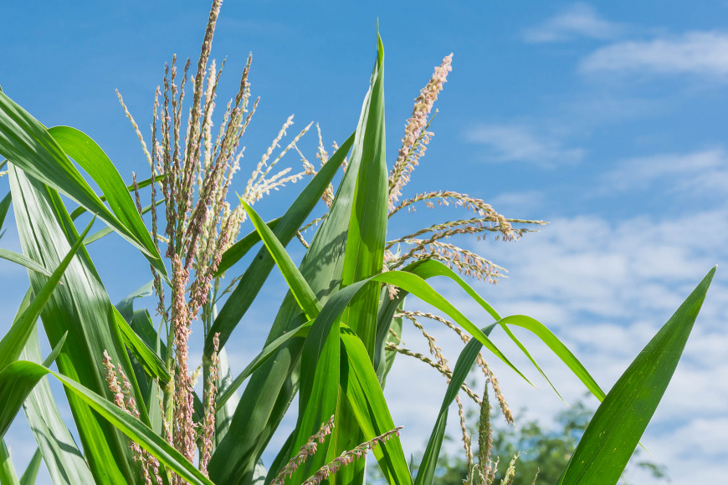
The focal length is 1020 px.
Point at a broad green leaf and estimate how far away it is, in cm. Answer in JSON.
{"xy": [365, 249], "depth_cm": 117.1}
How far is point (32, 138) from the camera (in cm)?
104.0
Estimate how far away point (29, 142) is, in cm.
104.1
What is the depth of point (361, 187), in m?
1.176
